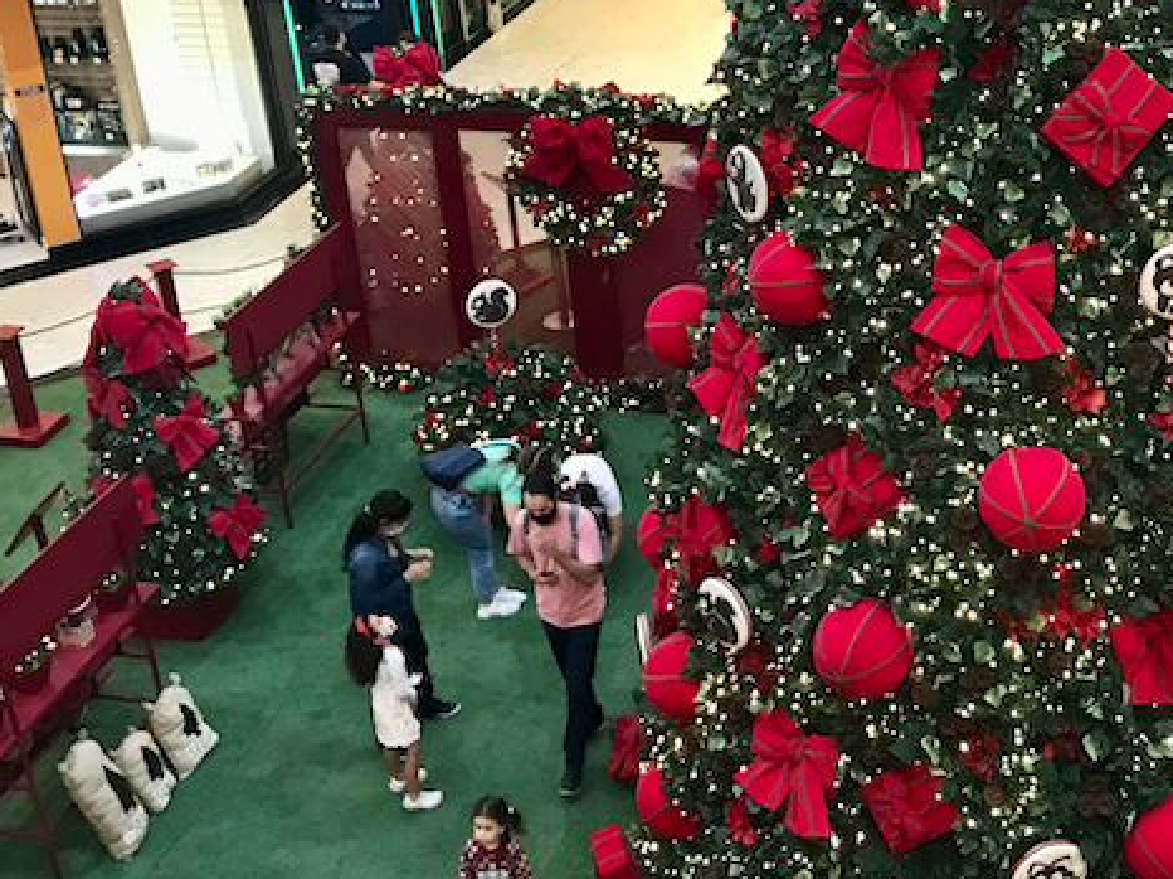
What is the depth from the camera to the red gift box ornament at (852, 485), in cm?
559.4
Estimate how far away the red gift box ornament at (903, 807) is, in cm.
577.7
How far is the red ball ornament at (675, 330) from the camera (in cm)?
652.7
